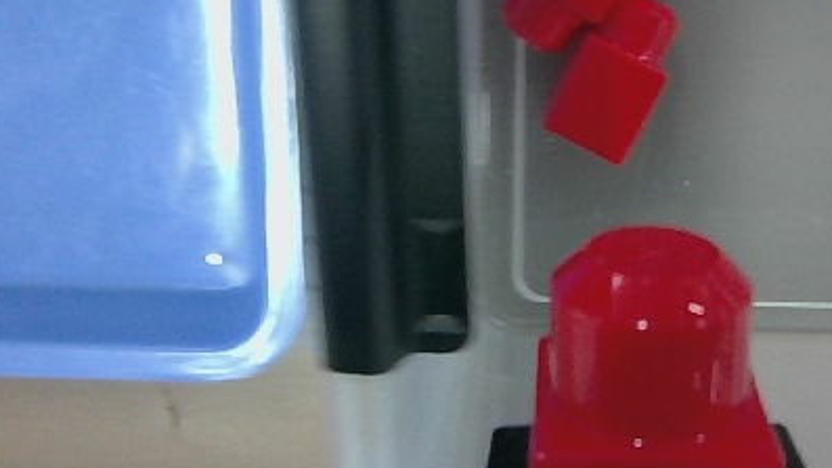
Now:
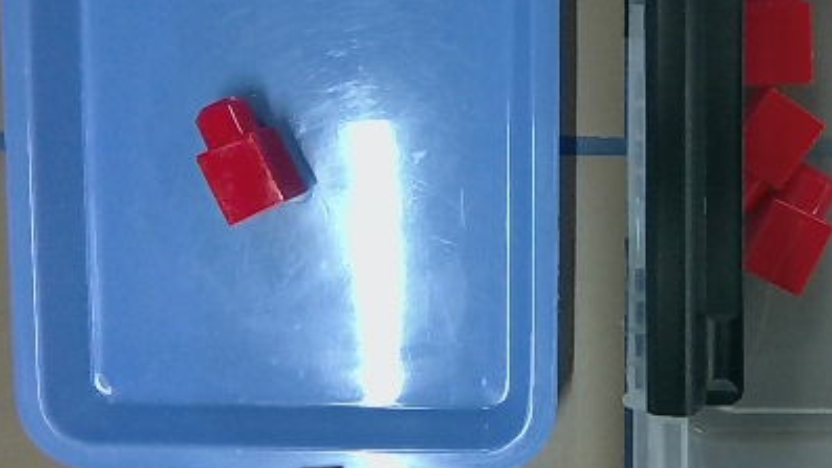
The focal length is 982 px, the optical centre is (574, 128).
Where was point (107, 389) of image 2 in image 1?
out of view
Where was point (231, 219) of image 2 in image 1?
out of view
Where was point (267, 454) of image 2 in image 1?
out of view
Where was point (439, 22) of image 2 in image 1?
out of view
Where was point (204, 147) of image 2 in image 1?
out of view
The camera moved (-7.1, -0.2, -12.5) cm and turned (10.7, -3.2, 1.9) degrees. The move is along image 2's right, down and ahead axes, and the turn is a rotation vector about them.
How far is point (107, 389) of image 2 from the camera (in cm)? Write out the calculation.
Match in image 1: out of view, so can't triangulate
Depth by eye ~ 51.2 cm
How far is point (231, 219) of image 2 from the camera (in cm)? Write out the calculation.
Match in image 1: out of view, so can't triangulate
Depth by eye ~ 48.0 cm
